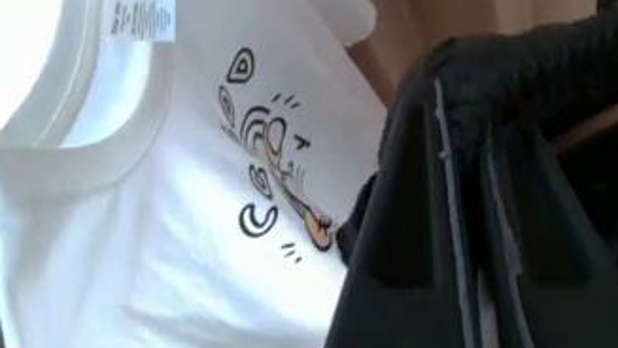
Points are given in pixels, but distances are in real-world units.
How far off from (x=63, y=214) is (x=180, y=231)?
0.336 ft

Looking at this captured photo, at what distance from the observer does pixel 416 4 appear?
851 mm

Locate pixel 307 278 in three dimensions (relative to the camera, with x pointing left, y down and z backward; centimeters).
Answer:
(-0.1, 9.2, -56.1)

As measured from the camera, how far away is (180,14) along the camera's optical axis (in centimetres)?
42.2

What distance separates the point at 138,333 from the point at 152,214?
2.55 inches

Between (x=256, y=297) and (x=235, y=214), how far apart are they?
8.1 cm

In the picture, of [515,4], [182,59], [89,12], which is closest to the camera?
[89,12]

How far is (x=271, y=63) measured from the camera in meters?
0.554

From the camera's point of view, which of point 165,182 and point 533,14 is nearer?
point 165,182

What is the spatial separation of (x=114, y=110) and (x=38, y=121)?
0.169 ft

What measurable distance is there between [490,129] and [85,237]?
253 mm

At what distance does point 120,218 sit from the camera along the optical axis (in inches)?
13.51

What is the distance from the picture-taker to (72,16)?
331mm

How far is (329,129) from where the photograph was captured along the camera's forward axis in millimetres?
687

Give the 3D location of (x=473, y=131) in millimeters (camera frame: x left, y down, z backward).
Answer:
(-31, -8, -111)

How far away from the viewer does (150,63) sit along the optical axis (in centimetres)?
37.1

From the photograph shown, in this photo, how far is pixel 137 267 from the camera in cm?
35.6

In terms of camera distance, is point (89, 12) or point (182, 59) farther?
point (182, 59)

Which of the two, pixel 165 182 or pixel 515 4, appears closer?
pixel 165 182

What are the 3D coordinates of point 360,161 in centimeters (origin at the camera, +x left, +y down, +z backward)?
(-6.4, -1.6, -76.1)

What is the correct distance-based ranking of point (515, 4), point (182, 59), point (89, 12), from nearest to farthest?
1. point (89, 12)
2. point (182, 59)
3. point (515, 4)

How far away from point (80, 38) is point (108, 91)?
0.031 m

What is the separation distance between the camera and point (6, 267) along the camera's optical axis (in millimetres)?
276
